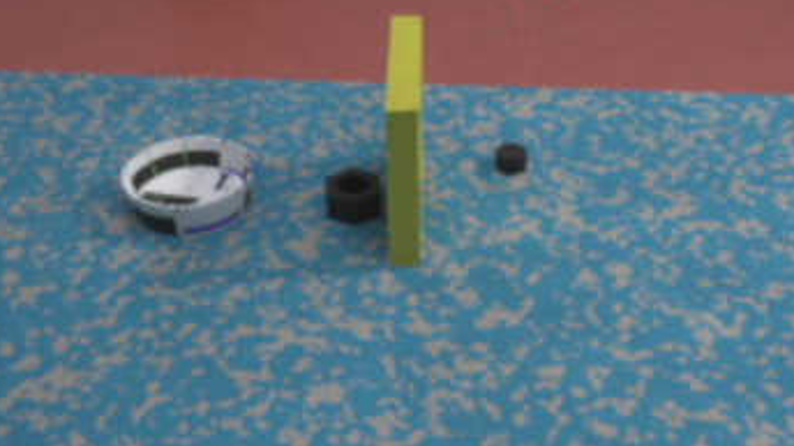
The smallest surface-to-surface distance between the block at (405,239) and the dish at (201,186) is 10 centimeters.
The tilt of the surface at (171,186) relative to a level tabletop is 1°.
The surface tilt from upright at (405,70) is 90°.
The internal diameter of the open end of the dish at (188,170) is 9 centimeters.
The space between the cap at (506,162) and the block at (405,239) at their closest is 5 centimeters.
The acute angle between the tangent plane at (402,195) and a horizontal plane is 90°.
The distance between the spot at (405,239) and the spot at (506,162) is 13 centimeters.
